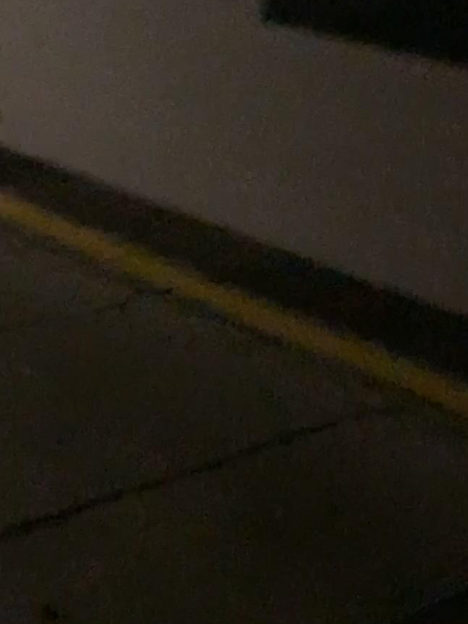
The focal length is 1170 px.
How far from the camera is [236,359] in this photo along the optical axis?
380 centimetres

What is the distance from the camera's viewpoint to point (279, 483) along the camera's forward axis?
2950mm

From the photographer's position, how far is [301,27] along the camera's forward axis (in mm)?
4703

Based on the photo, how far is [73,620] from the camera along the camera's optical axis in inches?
89.2

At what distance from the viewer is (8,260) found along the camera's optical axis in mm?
4576

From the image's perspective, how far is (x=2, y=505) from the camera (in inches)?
106

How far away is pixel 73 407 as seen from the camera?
3.29 meters

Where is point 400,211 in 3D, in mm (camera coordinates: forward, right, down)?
(4464, 632, -381)

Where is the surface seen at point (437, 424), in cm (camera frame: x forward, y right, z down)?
(343, 60, 33)

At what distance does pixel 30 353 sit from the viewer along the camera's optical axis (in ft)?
12.1

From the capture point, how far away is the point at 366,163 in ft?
14.9

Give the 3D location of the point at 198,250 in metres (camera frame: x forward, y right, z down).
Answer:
(4.88, -0.15, -0.26)
